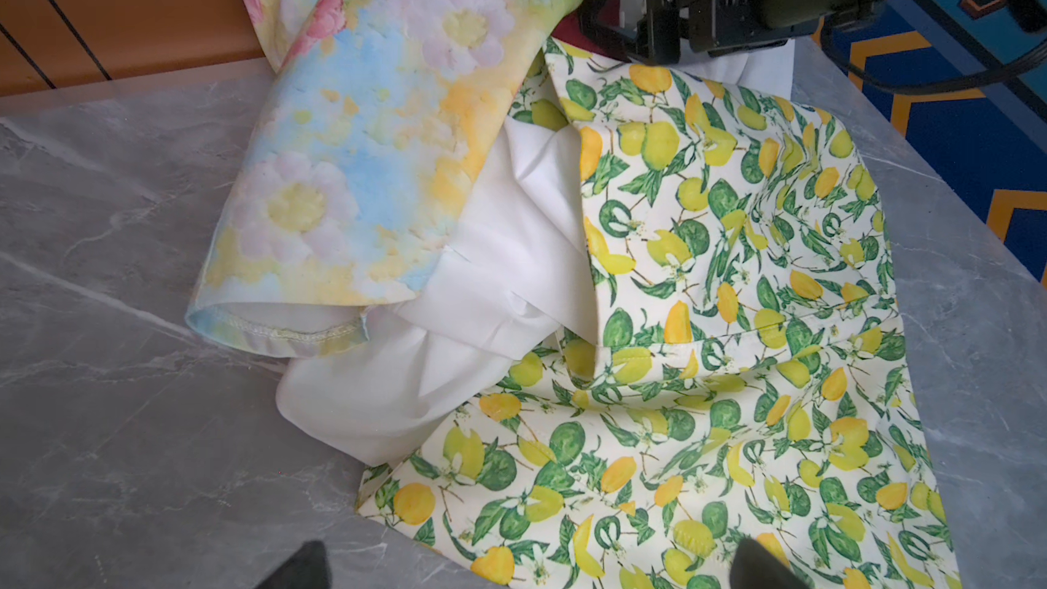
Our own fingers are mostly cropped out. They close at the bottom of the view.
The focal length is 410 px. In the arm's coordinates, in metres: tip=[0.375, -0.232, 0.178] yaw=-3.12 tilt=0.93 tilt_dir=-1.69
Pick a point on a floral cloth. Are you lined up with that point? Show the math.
Floral cloth: pixel (685, 436)
Going straight down, the gripper lands at: (480, 554)
Gap right in the picture ≈ 0.114 m
Gap up in the picture ≈ 0.058 m
Picture right, in the arm's axes = (cos(yaw), sin(yaw)) = (cos(-3.12), sin(-3.12)) = (-1.000, -0.022)
Picture up, in the arm's axes = (-sin(yaw), cos(yaw)) = (0.022, -1.000)
Move = gap right × picture right + gap up × picture up = 0.114 × (-1.000, -0.022) + 0.058 × (0.022, -1.000) = (-0.113, -0.061) m
Goal = tip + move = (0.375, -0.232) + (-0.113, -0.061) = (0.262, -0.293) m
Length of the move = √((-0.113)² + (-0.061)²) = 0.128 m
Lined up (within 0.02 m)? 0.128 ≥ 0.02, so no
